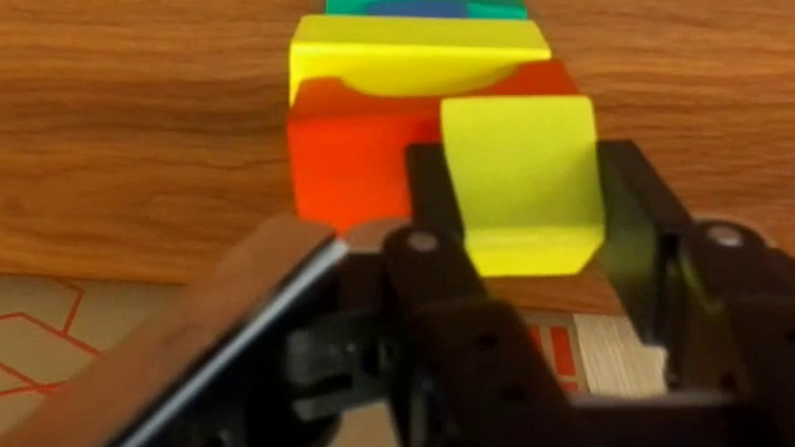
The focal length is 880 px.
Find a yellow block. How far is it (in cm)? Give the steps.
Pixel: (522, 181)
Endpoints: (515, 96), (532, 275)
Size in pixels = √((532 - 515)² + (275 - 96)²) = 180 px
Physical size ≈ 3.5 cm
Distance = focal length × physical size / size in pixels = 880 × 3.5 / 180 = 17.1 cm
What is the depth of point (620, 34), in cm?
30.7
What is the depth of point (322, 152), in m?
0.180
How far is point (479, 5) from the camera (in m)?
0.275
